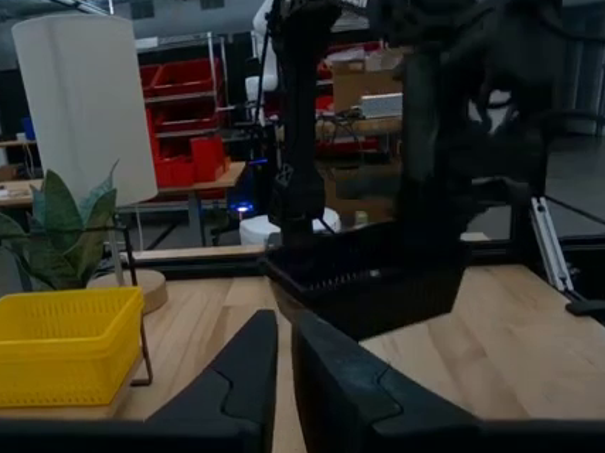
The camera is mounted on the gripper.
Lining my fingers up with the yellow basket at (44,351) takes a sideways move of 18.2 cm left.
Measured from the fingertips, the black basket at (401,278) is 30.2 cm away.
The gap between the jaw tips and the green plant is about 44.1 cm.
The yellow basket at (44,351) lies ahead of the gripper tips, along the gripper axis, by 23.4 cm.
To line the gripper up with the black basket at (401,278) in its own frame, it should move 11.8 cm right and 9.5 cm down.
